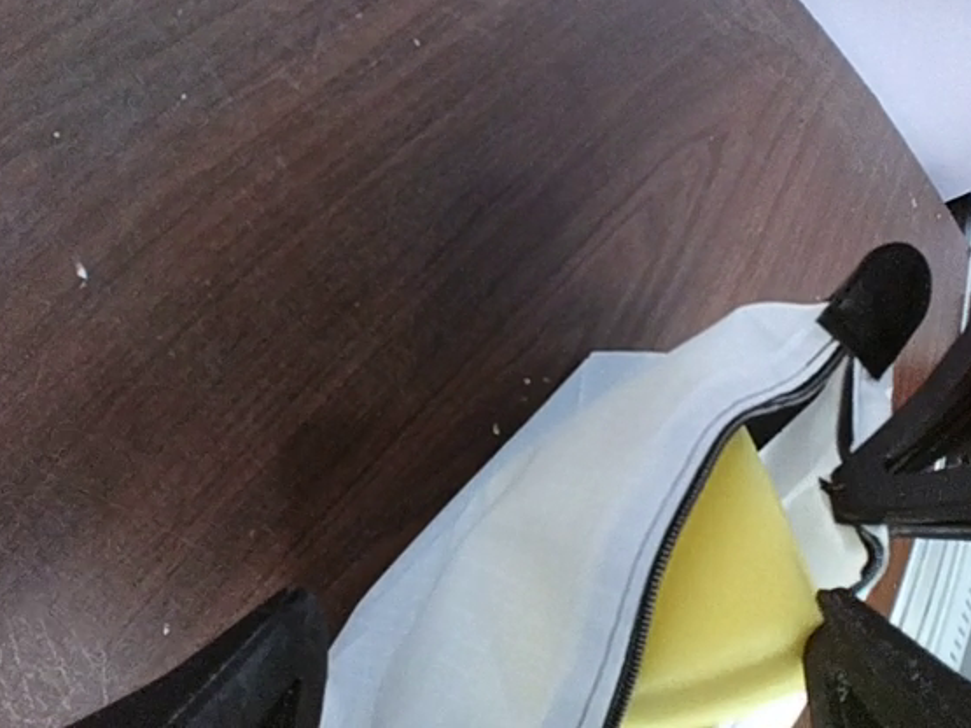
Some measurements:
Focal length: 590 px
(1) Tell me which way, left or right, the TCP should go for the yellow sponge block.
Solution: Right
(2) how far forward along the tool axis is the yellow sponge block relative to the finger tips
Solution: About 0.6cm
